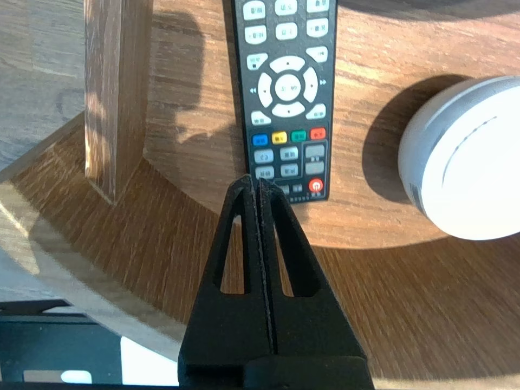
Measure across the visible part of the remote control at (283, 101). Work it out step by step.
Real span ≈ 4.7 cm
Edge pixels: (241, 101), (332, 101)
Span in the image = 332 - 241 = 91 px
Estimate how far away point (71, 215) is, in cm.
13.0
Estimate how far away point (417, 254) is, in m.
0.237
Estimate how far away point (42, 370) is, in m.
0.280
